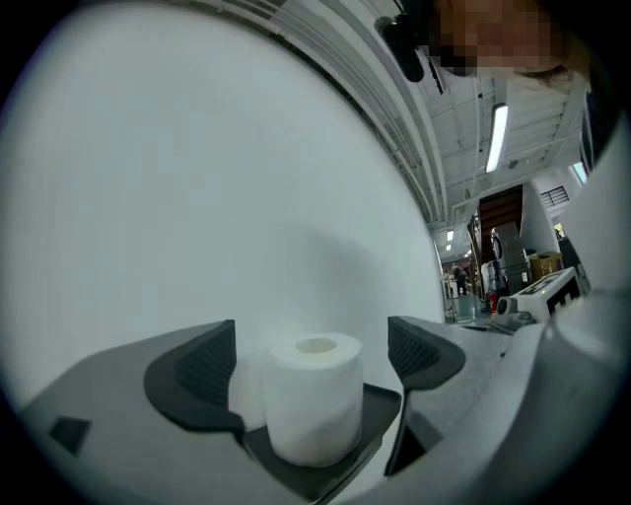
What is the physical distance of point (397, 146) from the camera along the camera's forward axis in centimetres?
125.5

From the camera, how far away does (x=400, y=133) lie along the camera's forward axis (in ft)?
3.515

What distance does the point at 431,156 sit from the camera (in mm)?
1240

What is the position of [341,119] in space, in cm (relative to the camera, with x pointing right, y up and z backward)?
(12.5, 61.4, -55.2)

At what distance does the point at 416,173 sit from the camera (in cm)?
154.8

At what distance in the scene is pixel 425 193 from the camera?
1.938m

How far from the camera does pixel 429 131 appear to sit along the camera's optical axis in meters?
0.910

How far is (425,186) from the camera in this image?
178.4cm

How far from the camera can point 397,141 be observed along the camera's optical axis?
1180 mm

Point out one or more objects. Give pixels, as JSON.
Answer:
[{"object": "holder", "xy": [330, 471]}, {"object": "roll", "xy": [315, 395]}]
